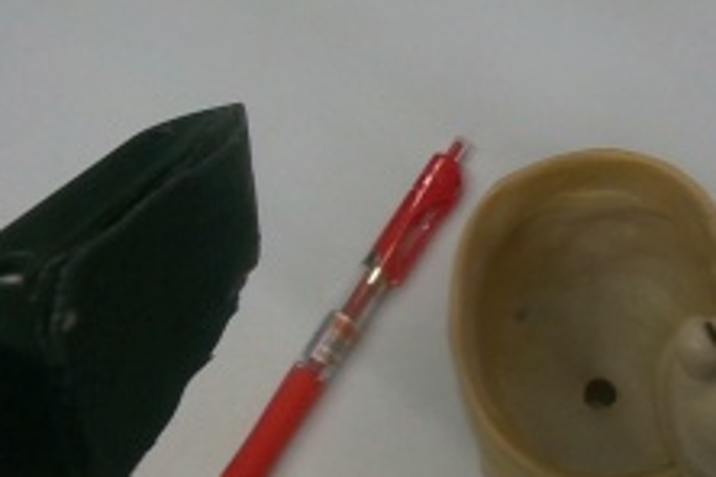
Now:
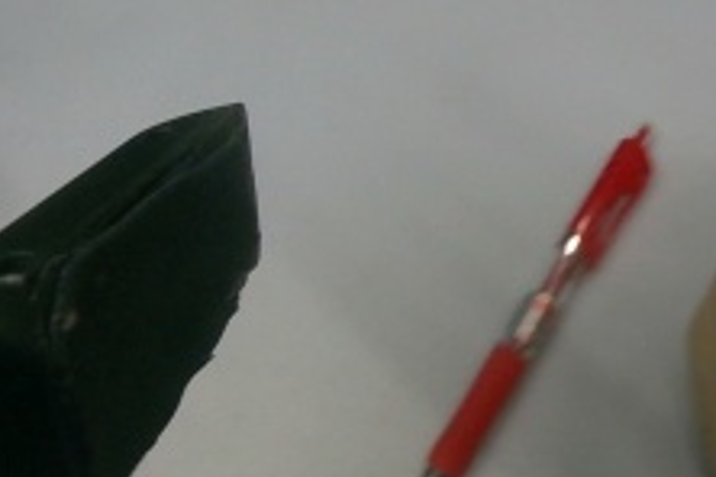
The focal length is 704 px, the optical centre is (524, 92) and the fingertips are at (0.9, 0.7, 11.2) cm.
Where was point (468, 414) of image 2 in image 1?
[261, 437]
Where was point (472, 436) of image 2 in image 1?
[265, 462]
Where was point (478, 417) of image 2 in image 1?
[267, 440]
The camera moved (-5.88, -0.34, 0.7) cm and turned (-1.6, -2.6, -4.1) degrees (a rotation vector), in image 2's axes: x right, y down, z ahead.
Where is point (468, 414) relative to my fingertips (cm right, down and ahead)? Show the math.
Same point in image 1: (261, 437)
Lens distortion: small
Corrected for the turn = (261, 437) rotated by (1.6, 2.6, 4.1) degrees = (277, 390)
Shift in x = 277 - 468 = -191 px
Pixels from centre = 277 - 524 = -247 px
Depth = (focal length * move right - pixels from centre * move ahead) / shift = (704 * (-5.88) - (-247) * 0.7) / (-191) = (-4139.52 - (-172.9)) / (-191) = -3966.62 / (-191) = 20.8 cm
Right of the camera = (x - centre x) * depth / focal length = (468 - 524) * 20.8 / 704 = -1.7 cm
Down from the camera = (y - centre y) * depth / focal length = (414 - 92) * 20.8 / 704 = 9.5 cm
From the fingertips = (right, down, depth) - fingertips = (-1.7, 9.5, 20.8) - (0.9, 0.7, 11.2) = (-2.6, 8.8, 9.6) cm
Would the fingertips close on that exact spot? no
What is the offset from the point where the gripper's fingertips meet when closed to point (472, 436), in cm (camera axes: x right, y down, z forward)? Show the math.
Same point in image 1: (265, 462)
Lens distortion: small
Corrected for the turn = (265, 462) rotated by (1.6, 2.6, 4.1) degrees = (280, 414)
Shift in x = 280 - 472 = -192 px
Pixels from centre = 280 - 524 = -244 px
Depth = (focal length * move right - pixels from centre * move ahead) / shift = (704 * (-5.88) - (-244) * 0.7) / (-192) = (-4139.52 - (-170.8)) / (-192) = -3968.72 / (-192) = 20.7 cm
Right of the camera = (x - centre x) * depth / focal length = (472 - 524) * 20.7 / 704 = -1.5 cm
Down from the camera = (y - centre y) * depth / focal length = (436 - 92) * 20.7 / 704 = 10.1 cm
From the fingertips = (right, down, depth) - fingertips = (-1.5, 10.1, 20.7) - (0.9, 0.7, 11.2) = (-2.4, 9.4, 9.5) cm
Would the fingertips close on that exact spot? no
